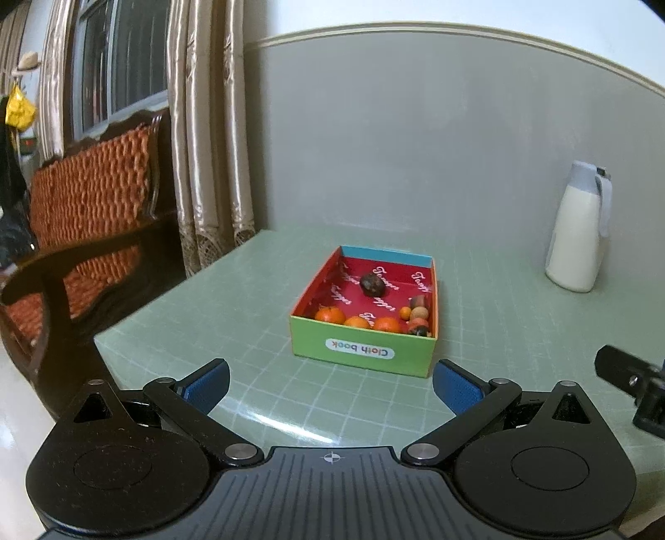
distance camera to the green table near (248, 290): 52 centimeters
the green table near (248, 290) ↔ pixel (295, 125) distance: 47 centimeters
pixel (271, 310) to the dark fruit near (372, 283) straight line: 16 centimeters
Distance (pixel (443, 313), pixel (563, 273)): 32 centimeters
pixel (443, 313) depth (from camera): 46 centimeters
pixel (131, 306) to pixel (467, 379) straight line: 89 centimeters
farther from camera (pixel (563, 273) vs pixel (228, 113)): pixel (228, 113)
